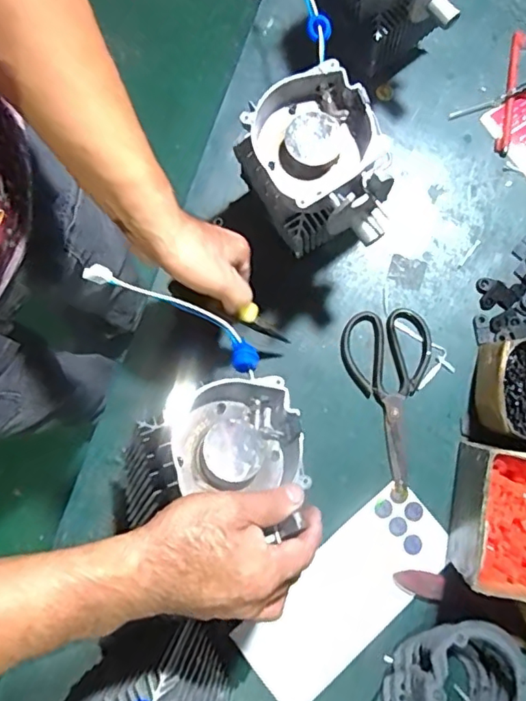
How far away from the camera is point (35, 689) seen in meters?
0.643

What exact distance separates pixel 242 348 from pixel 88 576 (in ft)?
0.721

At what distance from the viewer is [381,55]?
58.9cm

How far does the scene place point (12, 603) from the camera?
33.9 centimetres

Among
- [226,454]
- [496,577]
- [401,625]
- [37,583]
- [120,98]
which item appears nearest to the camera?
[37,583]

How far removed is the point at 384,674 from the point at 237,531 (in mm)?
348

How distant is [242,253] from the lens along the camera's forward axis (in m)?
0.504

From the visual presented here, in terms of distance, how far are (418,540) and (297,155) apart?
43.7 cm

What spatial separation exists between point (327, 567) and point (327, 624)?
2.24 inches

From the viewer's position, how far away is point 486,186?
63.3 centimetres

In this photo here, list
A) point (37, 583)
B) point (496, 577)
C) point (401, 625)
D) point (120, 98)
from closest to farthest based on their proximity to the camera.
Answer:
point (37, 583) < point (120, 98) < point (496, 577) < point (401, 625)

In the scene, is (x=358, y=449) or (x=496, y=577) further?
(x=358, y=449)

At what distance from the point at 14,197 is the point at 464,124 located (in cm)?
52.6

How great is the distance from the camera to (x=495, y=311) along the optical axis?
62.3 cm

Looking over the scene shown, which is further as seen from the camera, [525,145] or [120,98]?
[525,145]

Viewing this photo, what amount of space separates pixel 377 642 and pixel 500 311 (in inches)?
15.40

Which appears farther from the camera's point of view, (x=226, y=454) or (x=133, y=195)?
(x=226, y=454)

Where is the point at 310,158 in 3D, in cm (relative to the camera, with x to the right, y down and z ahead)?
(4.5, -17.8, 46.7)

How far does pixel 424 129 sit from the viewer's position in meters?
0.648

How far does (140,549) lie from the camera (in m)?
0.378

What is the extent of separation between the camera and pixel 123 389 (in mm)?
659

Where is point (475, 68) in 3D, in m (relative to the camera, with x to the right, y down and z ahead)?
(0.283, -0.377, 0.638)

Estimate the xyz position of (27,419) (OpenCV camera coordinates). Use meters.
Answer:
(-0.315, 0.082, 0.809)
